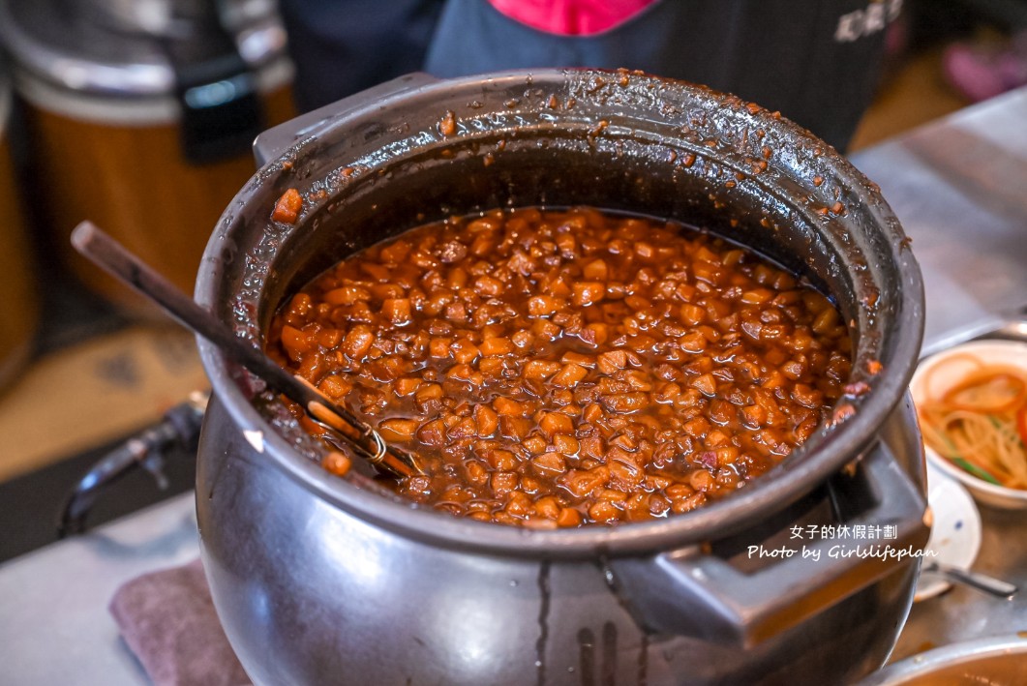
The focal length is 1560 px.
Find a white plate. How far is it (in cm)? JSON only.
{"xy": [948, 531], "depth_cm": 105.3}
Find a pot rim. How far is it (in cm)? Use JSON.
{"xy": [586, 536], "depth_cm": 71.9}
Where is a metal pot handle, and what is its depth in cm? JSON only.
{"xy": [786, 580], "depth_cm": 72.0}
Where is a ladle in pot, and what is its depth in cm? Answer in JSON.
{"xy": [240, 351], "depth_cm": 76.3}
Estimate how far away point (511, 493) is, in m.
0.869
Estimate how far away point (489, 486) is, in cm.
87.7
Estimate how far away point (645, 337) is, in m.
0.982
